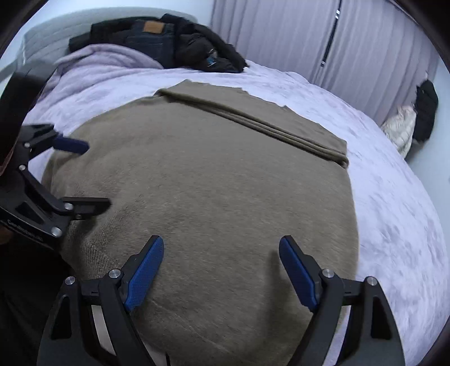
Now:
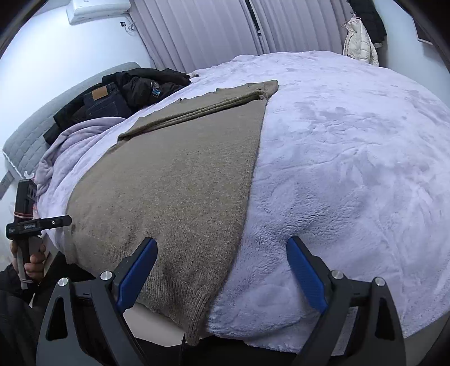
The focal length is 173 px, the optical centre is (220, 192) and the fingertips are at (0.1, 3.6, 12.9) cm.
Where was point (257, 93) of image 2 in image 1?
[342, 157]
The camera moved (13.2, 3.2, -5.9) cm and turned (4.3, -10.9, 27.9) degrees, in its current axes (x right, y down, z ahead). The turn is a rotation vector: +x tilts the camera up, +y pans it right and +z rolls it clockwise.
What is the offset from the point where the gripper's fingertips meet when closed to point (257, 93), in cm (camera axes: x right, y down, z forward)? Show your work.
Same point in image 1: (342, 157)
Lens distortion: too large to triangulate
Estimated depth ≈ 26.3 cm
Right of the camera ≈ 6.5 cm
Down from the camera ≈ -17.4 cm
Offset = (right, down, depth) - fingertips = (6.5, -17.4, 26.3) - (0.1, 3.6, 12.9) = (6.4, -21.0, 13.4) cm
Would closing now pinch that exact spot? no
